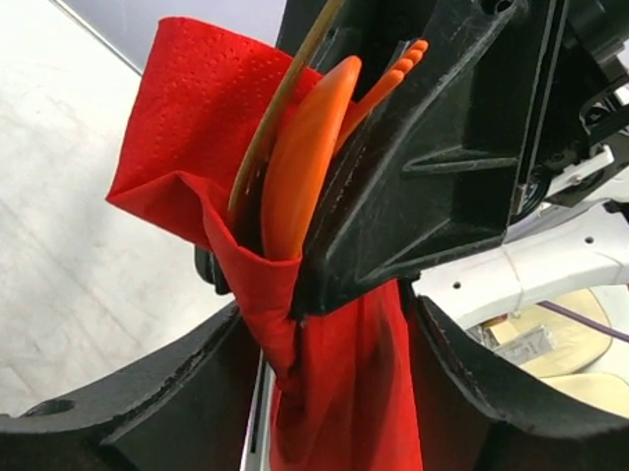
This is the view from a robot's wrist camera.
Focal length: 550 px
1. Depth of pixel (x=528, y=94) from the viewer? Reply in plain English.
About 0.14 m from the camera.
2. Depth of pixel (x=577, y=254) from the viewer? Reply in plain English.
About 0.44 m from the camera.
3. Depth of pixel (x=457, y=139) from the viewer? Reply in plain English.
About 0.14 m from the camera.
